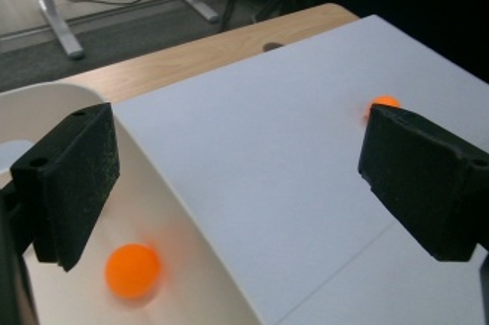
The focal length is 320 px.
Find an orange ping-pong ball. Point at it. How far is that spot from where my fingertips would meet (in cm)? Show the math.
Where the fingertips would meet: pixel (233, 135), depth ≈ 10.8 cm
Orange ping-pong ball: pixel (132, 267), depth ≈ 25.3 cm
Forward = object depth − fingertip depth = 25.3 − 10.8 = 14.5 cm
Right of the fingertips ≈ -7.4 cm
Down from the fingertips ≈ 9.9 cm
Total distance = √(forward² + right² + down²) = √(14.5² + (-7.4)² + 9.9²) = 19.1 cm
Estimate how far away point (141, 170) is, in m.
0.187
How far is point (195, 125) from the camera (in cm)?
38.8
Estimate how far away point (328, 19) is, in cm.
65.2
